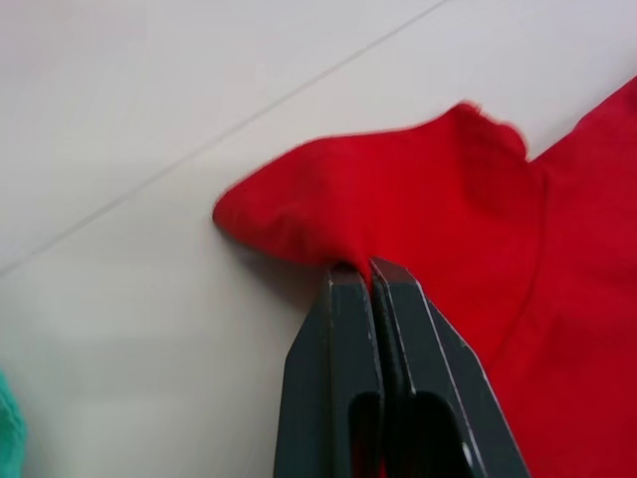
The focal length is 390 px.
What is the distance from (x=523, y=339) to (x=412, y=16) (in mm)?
184

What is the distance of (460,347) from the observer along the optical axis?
2.47 inches

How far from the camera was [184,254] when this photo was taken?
12.1 centimetres

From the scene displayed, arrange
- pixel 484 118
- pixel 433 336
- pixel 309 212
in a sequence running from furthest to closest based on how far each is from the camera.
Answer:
pixel 484 118
pixel 309 212
pixel 433 336

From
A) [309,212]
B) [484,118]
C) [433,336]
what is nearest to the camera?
[433,336]

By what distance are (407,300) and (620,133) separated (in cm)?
14.8

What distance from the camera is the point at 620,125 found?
159 mm

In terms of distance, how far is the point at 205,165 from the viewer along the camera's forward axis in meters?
0.142

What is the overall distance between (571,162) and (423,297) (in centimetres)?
11.3

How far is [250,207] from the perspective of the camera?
0.390 ft

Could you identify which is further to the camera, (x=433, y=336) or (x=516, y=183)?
(x=516, y=183)

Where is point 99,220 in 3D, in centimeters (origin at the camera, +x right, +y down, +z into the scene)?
(-7.3, -0.6, 13.0)

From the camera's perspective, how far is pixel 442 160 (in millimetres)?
133

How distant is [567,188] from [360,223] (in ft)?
0.285

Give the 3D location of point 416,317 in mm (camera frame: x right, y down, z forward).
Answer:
(16, 13, 66)

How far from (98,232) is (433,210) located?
109 millimetres

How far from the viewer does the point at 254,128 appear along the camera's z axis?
0.506ft

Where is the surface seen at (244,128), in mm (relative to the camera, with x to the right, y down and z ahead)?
(-29, -43, 154)

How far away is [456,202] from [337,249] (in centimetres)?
5.9

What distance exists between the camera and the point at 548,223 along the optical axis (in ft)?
0.417

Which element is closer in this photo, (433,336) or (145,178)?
(433,336)

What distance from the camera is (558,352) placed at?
0.339 ft

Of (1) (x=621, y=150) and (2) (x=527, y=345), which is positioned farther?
(1) (x=621, y=150)
